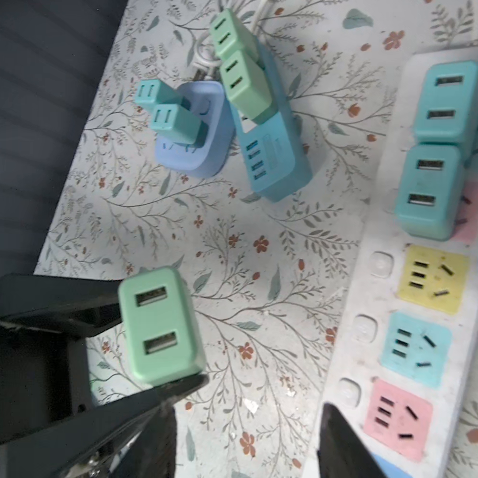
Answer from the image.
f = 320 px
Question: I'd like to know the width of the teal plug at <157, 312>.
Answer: roughly 27mm

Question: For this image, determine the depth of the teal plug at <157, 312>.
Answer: 127mm.

